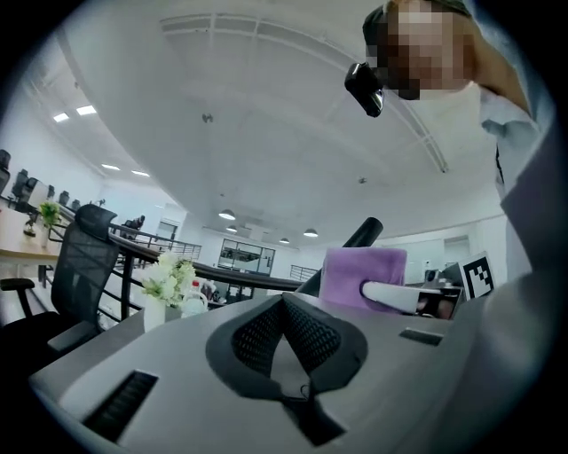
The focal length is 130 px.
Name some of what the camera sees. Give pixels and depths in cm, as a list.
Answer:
- cloth [364, 275]: 16.3 cm

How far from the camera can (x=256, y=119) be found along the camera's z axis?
2156 mm

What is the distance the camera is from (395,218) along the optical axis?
117.40 inches

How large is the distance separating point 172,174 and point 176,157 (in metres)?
0.455

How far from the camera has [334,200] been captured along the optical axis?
4.339 m

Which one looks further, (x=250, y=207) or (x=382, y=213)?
(x=250, y=207)

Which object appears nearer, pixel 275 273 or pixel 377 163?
pixel 377 163

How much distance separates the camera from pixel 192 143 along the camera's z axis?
97.65 inches

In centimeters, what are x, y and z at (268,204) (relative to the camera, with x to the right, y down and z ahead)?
(-57.8, -86.1, 521.9)

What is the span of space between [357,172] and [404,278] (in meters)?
3.650

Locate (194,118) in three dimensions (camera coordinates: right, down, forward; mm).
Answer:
(-1839, -2253, 2036)

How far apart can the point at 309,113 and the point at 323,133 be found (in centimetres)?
49.1

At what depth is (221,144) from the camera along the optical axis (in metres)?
2.743

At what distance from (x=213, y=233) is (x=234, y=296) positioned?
3.846 m

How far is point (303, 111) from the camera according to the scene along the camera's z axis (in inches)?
75.28

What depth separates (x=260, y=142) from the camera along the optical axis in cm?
269.0

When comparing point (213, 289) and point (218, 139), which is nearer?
point (218, 139)

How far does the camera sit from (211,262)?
20.970 feet
